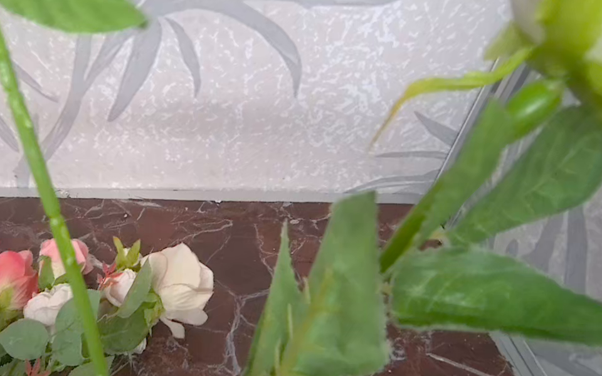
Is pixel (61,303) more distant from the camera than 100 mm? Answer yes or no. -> yes
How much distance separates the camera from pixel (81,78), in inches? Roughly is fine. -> It's 18 in away.
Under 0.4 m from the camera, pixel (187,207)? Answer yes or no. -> no
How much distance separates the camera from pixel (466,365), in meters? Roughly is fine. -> 0.48 m or so.
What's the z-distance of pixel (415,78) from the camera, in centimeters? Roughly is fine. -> Depth: 58 cm.
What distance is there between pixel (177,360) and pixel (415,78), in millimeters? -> Estimated: 422 mm.
